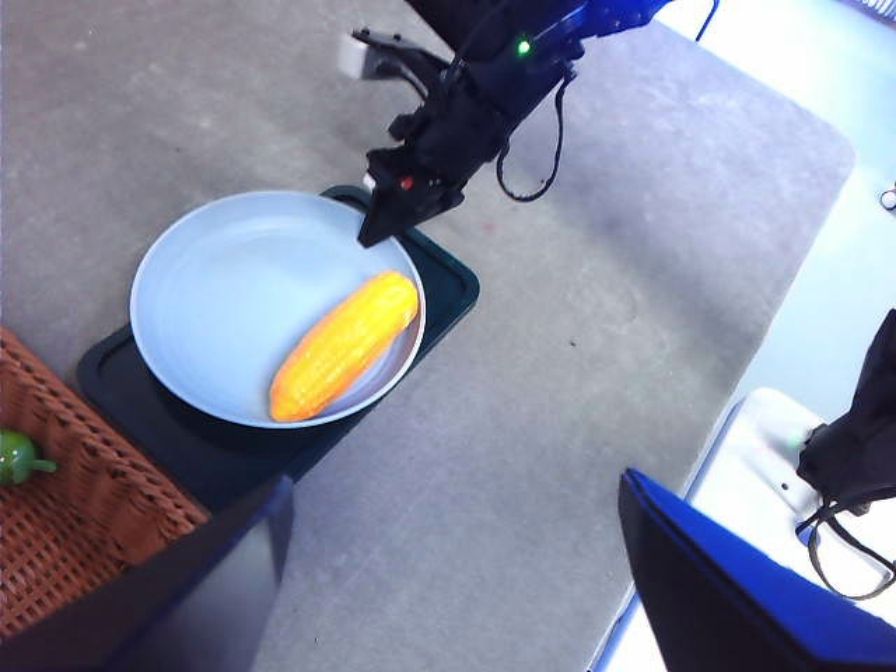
- If someone slid the green pepper located at x=20, y=461 farther out on the gripper's same side, would it move left or right as seen by the camera?
- left
- If the robot turns its camera a little to the right, does the green pepper located at x=20, y=461 move toward the middle of the view?
- no
